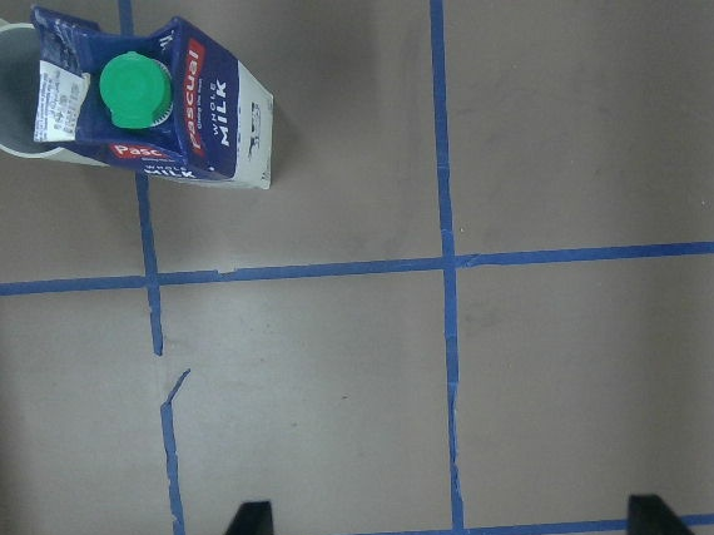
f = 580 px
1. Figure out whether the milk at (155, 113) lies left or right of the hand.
My answer: left.
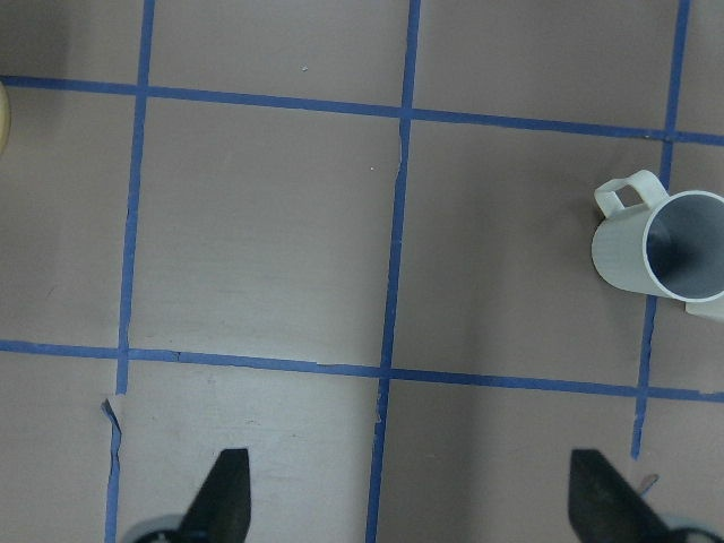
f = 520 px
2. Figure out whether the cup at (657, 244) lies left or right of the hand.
My answer: right.
